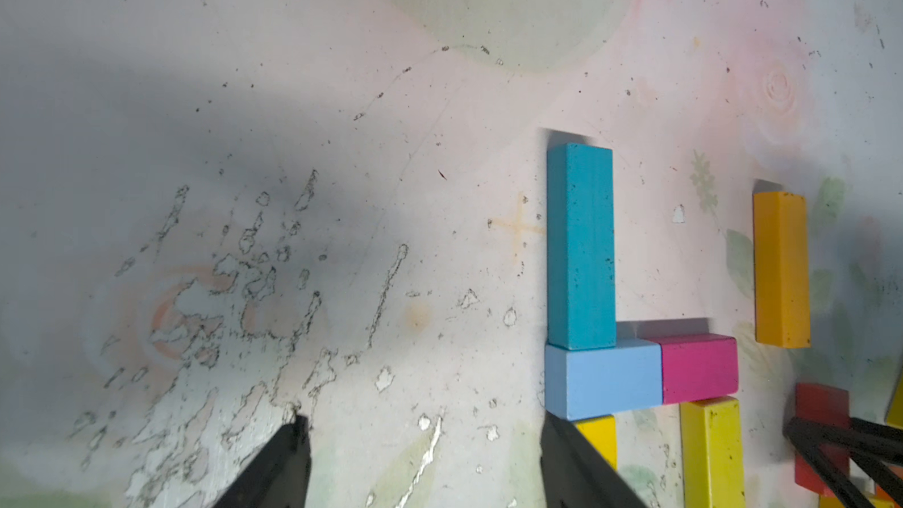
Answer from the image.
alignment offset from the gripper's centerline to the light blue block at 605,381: right by 81 mm, down by 59 mm
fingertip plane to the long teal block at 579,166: 103 mm
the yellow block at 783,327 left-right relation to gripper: right
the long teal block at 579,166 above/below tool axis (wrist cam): up by 21 mm
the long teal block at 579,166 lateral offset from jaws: right by 70 mm
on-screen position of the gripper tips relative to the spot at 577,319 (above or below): below
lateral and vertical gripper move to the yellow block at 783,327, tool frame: right by 211 mm, down by 75 mm
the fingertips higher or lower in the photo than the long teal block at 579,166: lower
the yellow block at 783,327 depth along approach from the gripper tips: 108 mm
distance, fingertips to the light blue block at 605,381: 116 mm
